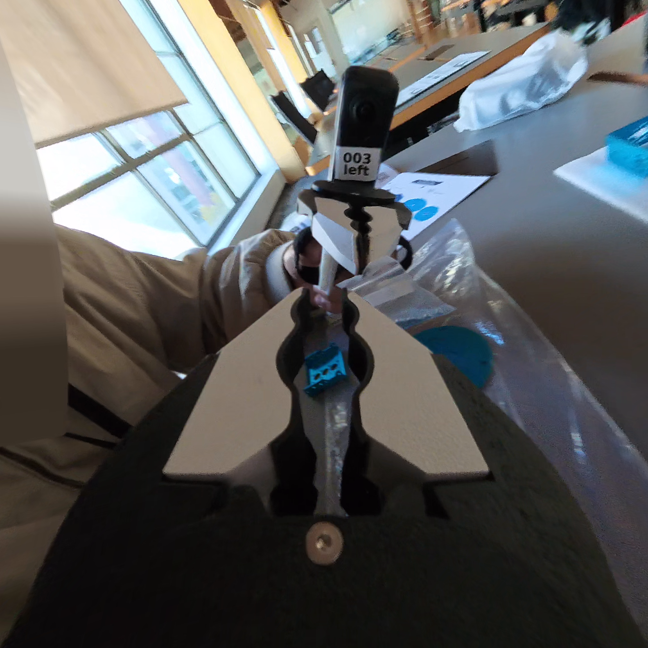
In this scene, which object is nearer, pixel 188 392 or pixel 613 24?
pixel 188 392

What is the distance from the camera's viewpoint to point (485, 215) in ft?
1.186

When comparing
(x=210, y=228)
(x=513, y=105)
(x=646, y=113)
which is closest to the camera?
(x=646, y=113)

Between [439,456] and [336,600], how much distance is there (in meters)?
0.034

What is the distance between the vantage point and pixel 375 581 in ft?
0.148

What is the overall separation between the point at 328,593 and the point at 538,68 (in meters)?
0.661

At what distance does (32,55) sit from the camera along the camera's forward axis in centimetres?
183.2

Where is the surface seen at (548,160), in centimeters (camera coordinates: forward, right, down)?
(37.6, 26.7, -19.6)

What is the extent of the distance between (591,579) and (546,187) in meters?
0.400

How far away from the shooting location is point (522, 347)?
223mm

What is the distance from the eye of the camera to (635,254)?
22.9 centimetres

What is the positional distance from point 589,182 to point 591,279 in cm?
13.8

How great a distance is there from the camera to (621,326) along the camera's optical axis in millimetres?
198

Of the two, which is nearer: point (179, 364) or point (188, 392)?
point (188, 392)

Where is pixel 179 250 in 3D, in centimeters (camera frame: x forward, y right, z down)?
(277.3, -127.6, -64.3)

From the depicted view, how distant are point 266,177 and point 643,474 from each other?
5.032 metres

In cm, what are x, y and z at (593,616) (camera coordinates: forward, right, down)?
(4.4, 3.8, 4.2)

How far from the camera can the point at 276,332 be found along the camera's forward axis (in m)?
0.105

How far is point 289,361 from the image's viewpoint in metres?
0.100

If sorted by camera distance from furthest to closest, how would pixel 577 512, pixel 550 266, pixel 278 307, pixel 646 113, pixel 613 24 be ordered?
pixel 613 24 → pixel 646 113 → pixel 550 266 → pixel 278 307 → pixel 577 512

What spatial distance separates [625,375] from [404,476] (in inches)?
7.61

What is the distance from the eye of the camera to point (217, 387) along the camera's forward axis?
8.3 centimetres

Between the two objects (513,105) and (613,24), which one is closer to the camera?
(513,105)
